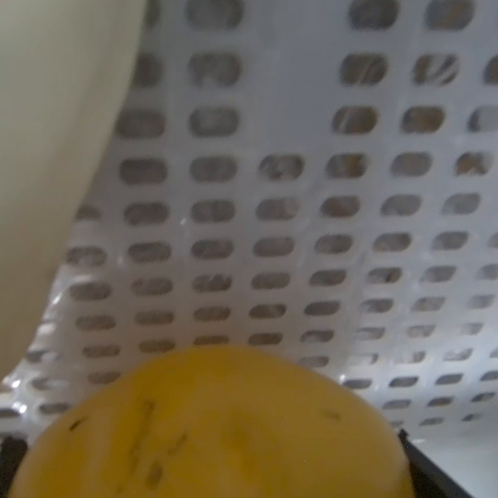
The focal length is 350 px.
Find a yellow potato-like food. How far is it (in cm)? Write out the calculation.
Location: (175, 439)
Endpoints: (22, 464), (407, 464)
Span in the image = 407 - 22 = 385 px
Physical span ≈ 8.1 cm
Depth = focal length × physical span / span in the image = 350 × 8.1 / 385 = 7.4 cm
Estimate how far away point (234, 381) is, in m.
0.079
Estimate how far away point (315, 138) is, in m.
0.075
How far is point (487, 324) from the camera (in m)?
0.105
